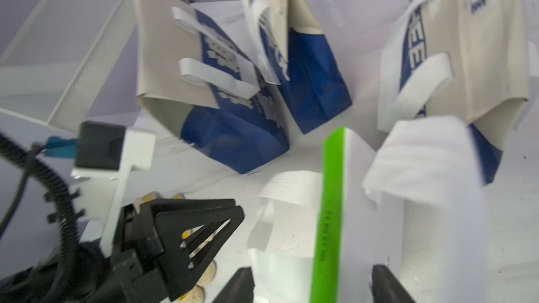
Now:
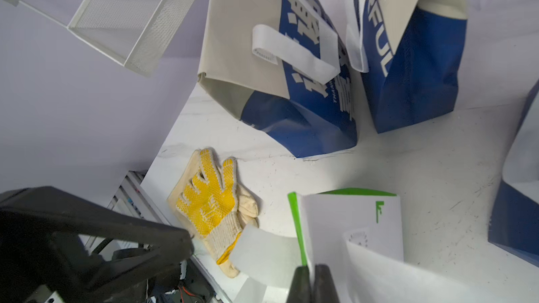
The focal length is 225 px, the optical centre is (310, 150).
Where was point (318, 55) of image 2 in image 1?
[239, 79]
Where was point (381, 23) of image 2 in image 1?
[275, 45]
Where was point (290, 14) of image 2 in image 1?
[209, 51]
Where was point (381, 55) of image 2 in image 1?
[281, 67]
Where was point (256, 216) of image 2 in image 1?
hidden
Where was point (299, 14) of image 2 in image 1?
[218, 51]
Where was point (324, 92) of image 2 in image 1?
[249, 105]
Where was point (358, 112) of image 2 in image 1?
[285, 122]
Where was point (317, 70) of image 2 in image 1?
[239, 88]
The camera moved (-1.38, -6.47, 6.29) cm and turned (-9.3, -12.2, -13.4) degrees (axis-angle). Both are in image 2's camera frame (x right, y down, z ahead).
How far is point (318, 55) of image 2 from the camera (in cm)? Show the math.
Match in image 1: (239, 79)
Lens distortion: small, but non-square pixels can throw off triangulation
Depth by eye ~ 30.0 cm
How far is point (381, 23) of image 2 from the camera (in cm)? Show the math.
Match in image 1: (275, 45)
Lens distortion: small, but non-square pixels can throw off triangulation
Depth by eye ~ 20.3 cm
